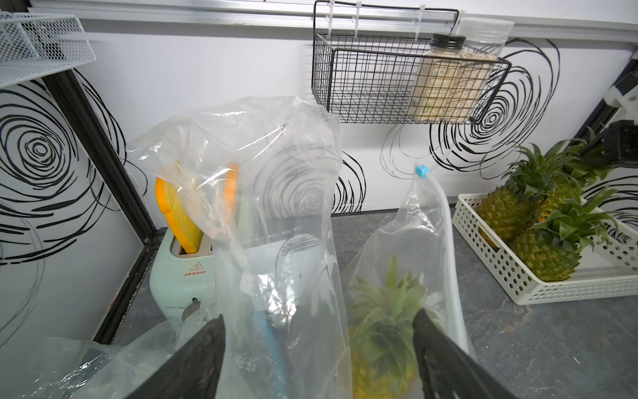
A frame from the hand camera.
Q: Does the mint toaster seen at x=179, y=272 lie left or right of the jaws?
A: Left, that's it.
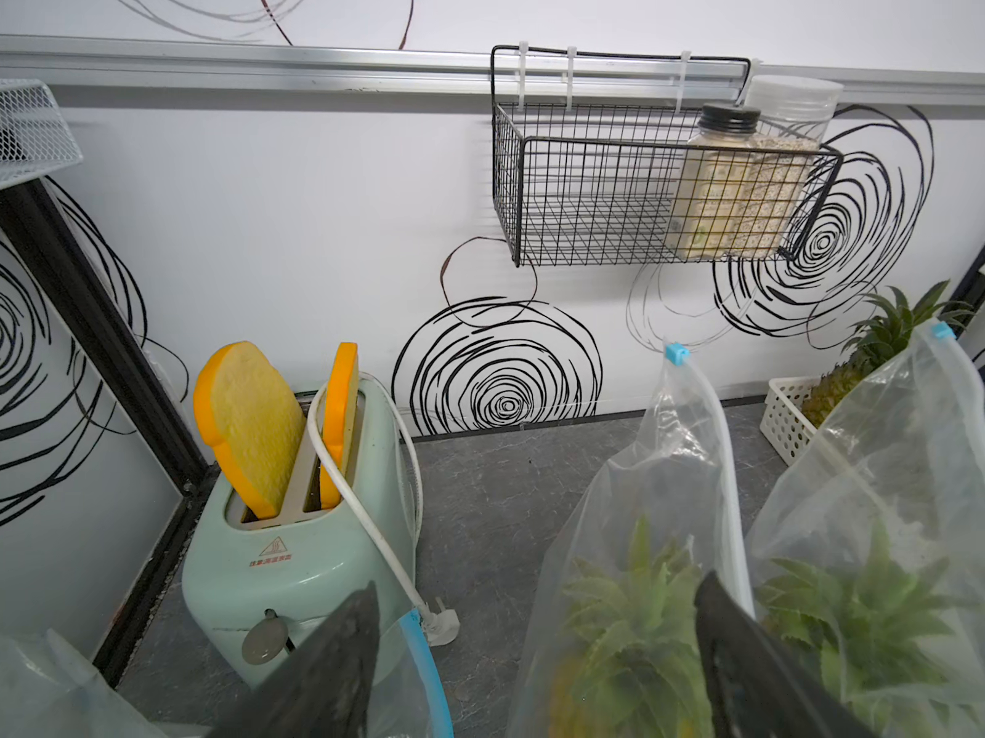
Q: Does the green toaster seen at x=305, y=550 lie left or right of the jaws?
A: Left, that's it.
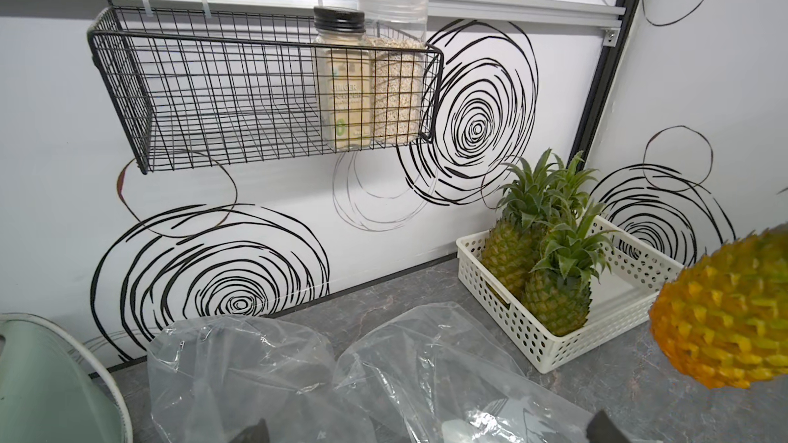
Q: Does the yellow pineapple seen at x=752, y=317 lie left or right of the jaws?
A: Right, that's it.
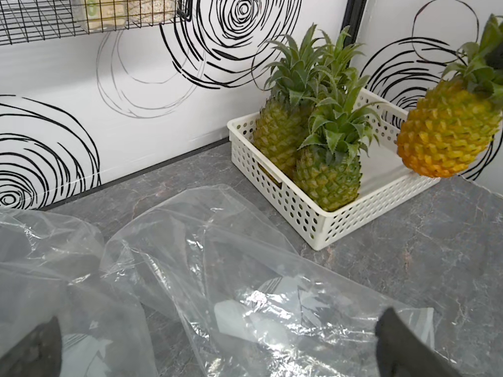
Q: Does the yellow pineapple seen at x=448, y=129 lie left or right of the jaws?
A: Right, that's it.
